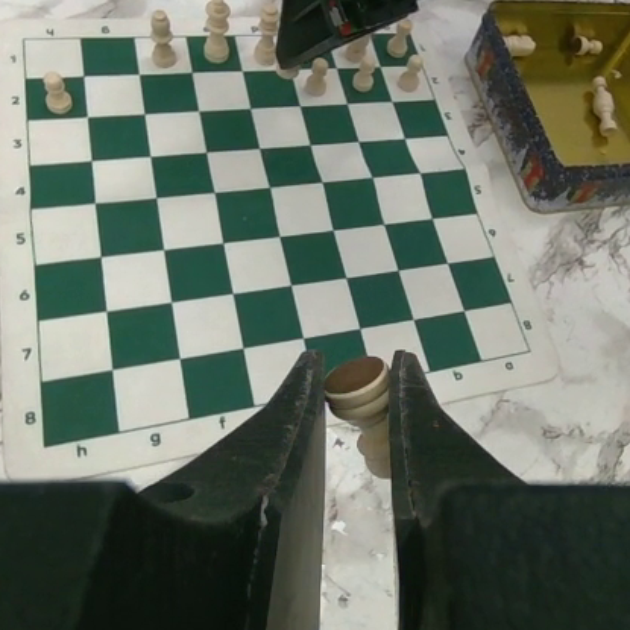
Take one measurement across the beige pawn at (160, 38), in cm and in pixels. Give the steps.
True size ≈ 4.2 cm
Edges: (155, 11), (166, 68)
Apparent size = sqrt((166 - 155)^2 + (68 - 11)^2) = 58 px
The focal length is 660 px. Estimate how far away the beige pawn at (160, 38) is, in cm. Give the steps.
Distance from the camera = focal length * true size / apparent size = 660 * 4.2 / 58 = 47.8 cm
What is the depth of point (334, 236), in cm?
44.9
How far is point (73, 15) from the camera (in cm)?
48.4
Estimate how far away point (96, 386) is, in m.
0.37
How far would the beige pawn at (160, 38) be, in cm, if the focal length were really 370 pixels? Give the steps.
Distance from the camera = focal length * true size / apparent size = 370 * 4.2 / 58 = 26.8 cm
